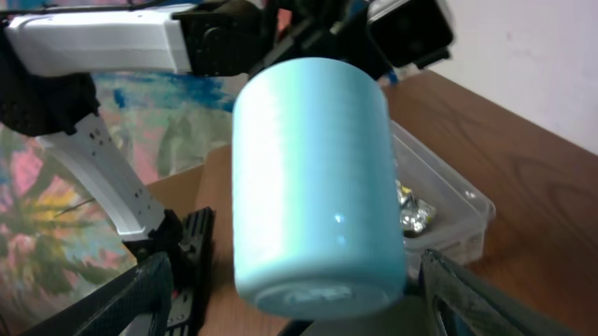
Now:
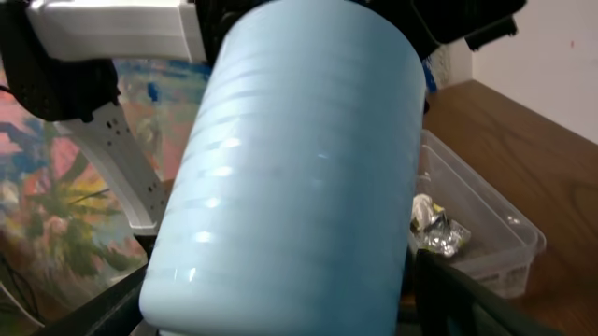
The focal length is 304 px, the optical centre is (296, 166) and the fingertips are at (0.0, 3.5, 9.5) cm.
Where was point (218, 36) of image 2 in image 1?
[201, 49]
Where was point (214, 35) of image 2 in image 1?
[198, 47]
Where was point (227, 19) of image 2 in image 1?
[210, 33]
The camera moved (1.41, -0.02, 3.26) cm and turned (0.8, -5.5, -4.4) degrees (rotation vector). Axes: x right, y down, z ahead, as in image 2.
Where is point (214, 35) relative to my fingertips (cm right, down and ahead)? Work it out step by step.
In image 1: (198, 47)
Lens distortion: small
Corrected for the turn = (198, 47) rotated by (-0.8, 5.5, 4.4) degrees = (239, 49)
Disparity in x = 239 − 214 = 25 px
Pixels from centre = 239 − 296 = -57 px
Depth = (focal length × move right − pixels from centre × move ahead) ÷ disparity = (304 × 1.41 − (-57) × 3.26) ÷ 25 = (428.64 − (-185.82)) ÷ 25 = 614.46 ÷ 25 = 24.6 cm
Right of the camera = (x − centre x) × depth ÷ focal length = (214 − 296) × 24.6 ÷ 304 = -6.6 cm
Down from the camera = (y − centre y) × depth ÷ focal length = (35 − 166) × 24.6 ÷ 304 = -10.6 cm
From the fingertips = (right, down, depth) − fingertips = (-6.6, -10.6, 24.6) − (0.0, 3.5, 9.5) = (-6.6, -14.1, 15.1) cm
Would the fingertips close on that exact spot? no
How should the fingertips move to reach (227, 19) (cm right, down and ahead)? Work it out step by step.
In image 1: (210, 33)
Lens distortion: small
Corrected for the turn = (210, 33) rotated by (-0.8, 5.5, 4.4) degrees = (251, 36)
Disparity in x = 251 − 227 = 24 px
Pixels from centre = 251 − 296 = -45 px
Depth = (focal length × move right − pixels from centre × move ahead) ÷ disparity = (304 × 1.41 − (-45) × 3.26) ÷ 24 = (428.64 − (-146.7)) ÷ 24 = 575.34 ÷ 24 = 24.0 cm
Right of the camera = (x − centre x) × depth ÷ focal length = (227 − 296) × 24.0 ÷ 304 = -5.4 cm
Down from the camera = (y − centre y) × depth ÷ focal length = (19 − 166) × 24.0 ÷ 304 = -11.6 cm
From the fingertips = (right, down, depth) − fingertips = (-5.4, -11.6, 24.0) − (0.0, 3.5, 9.5) = (-5.4, -15.1, 14.5) cm
Would the fingertips close on that exact spot? no
